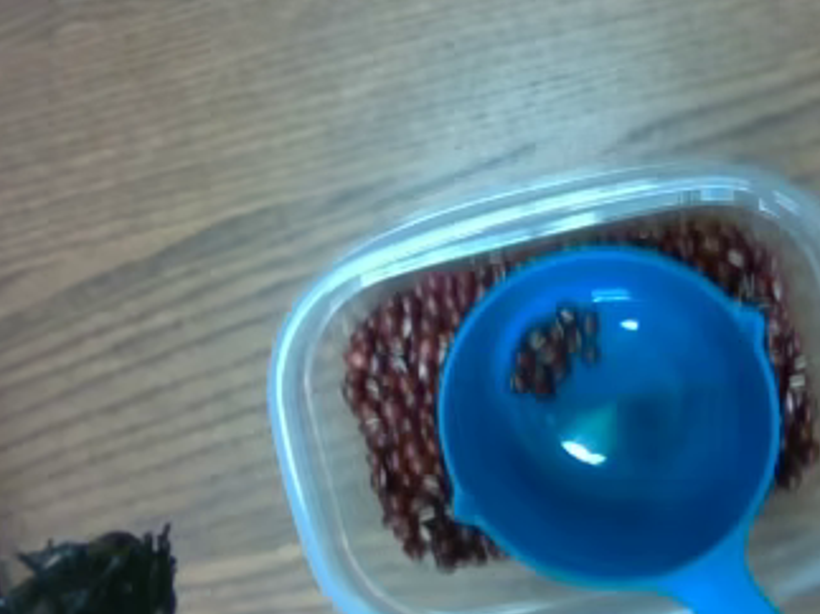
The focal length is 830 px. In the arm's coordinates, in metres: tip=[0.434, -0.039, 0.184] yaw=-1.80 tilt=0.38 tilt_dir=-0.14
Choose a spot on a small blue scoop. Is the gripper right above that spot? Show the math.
Small blue scoop: pixel (613, 475)
Spot straight below the gripper: (550, 363)
Error right in the image ≈ 0.019 m
Error up in the image ≈ -0.034 m
Image right, in the arm's axes = (cos(yaw), sin(yaw)) = (cos(-1.80), sin(-1.80)) = (-0.227, -0.974)
Image up, in the arm's axes = (-sin(yaw), cos(yaw)) = (0.974, -0.227)
Move = error right × image right + error up × image up = 0.019 × (-0.227, -0.974) + (-0.034) × (0.974, -0.227) = (-0.037, -0.011) m
Goal = tip + move = (0.434, -0.039) + (-0.037, -0.011) = (0.397, -0.050) m
Distance to move = √((-0.037)² + (-0.011)²) = 0.039 m
Lined up (within 0.02 m)? 0.039 ≥ 0.02, so no
